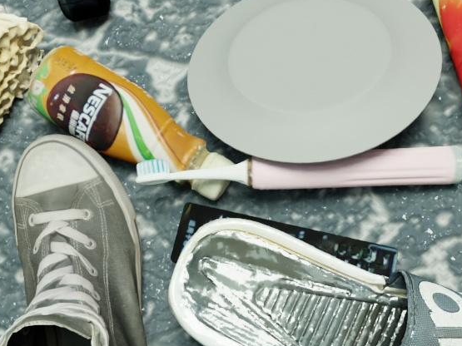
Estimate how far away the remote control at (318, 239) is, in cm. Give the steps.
Opposite edges: (175, 236), (397, 251)
True size across the line of sight ≈ 15.6 cm
Size in pixels = √((397 − 175)² + (251 − 236)²) = 223 px
Focal length ≈ 760 px
Depth = focal length × true size / size in pixels = 760 × 15.6 / 223 = 53.2 cm
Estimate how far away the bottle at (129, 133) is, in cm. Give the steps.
Opposite edges: (36, 70), (227, 183)
True size across the line of sight ≈ 16.9 cm
Size in pixels = √((227 − 36)² + (183 − 70)²) = 222 px
Depth = focal length × true size / size in pixels = 760 × 16.9 / 222 = 57.9 cm
